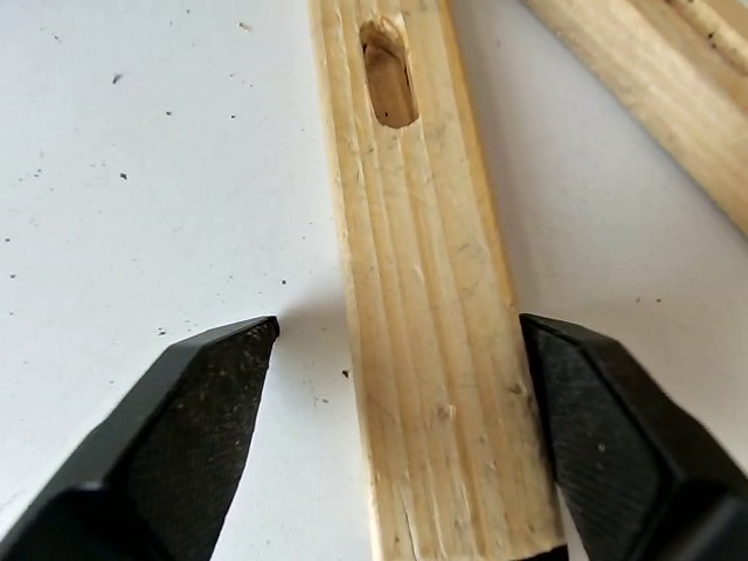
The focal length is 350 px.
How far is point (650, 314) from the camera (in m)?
0.107
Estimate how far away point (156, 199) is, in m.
0.109
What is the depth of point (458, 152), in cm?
9.8
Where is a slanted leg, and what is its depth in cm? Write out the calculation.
Pixel: (427, 293)
Edge pixels: (345, 288), (506, 268)
Size in the image = sqrt((506 - 345)^2 + (288 - 268)^2) = 162 px
True size ≈ 4.2 cm
Distance = focal length * true size / size in the image = 350 * 4.2 / 162 = 9.1 cm
